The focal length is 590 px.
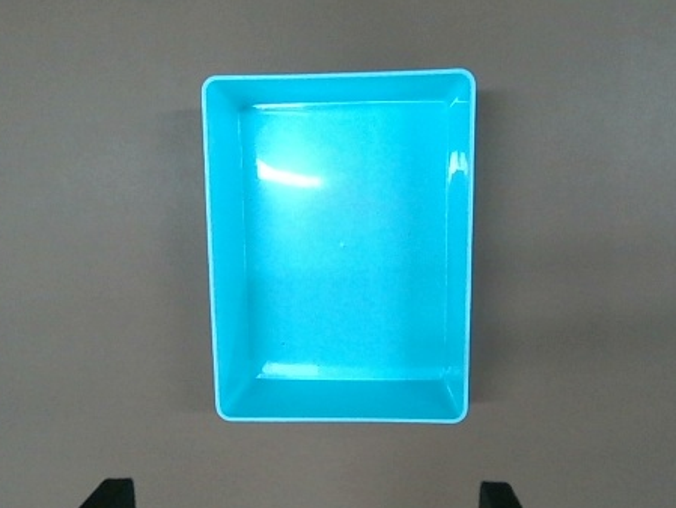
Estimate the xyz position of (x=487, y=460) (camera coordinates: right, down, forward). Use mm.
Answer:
(170, 236, 648)

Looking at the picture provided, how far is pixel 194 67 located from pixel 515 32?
0.334 meters

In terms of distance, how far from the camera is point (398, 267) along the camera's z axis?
25.01 inches

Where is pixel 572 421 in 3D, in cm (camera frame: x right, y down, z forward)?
(26.3, 18.7, 63.8)

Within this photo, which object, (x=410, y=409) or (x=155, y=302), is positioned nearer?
(x=410, y=409)

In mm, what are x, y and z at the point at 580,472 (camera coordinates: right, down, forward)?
(276, 248, 643)

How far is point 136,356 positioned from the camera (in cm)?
66.4

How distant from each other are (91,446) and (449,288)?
458 mm

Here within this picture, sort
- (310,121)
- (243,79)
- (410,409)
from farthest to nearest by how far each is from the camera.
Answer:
(310,121)
(410,409)
(243,79)

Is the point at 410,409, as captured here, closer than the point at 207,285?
Yes

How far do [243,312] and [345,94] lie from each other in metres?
0.250

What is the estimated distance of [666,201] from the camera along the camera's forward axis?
2.005ft

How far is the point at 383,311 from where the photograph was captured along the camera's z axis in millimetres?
641

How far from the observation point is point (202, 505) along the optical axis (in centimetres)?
67.6

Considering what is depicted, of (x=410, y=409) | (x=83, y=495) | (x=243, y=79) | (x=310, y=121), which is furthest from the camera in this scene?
(x=83, y=495)

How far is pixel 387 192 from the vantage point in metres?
0.629

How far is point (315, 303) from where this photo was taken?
2.116 ft

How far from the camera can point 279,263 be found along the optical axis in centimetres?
64.4

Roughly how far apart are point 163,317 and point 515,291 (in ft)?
1.287

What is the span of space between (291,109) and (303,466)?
0.400 m

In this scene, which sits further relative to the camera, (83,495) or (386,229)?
(83,495)

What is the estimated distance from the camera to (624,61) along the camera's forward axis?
1.975 ft

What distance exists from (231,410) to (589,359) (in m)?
0.389
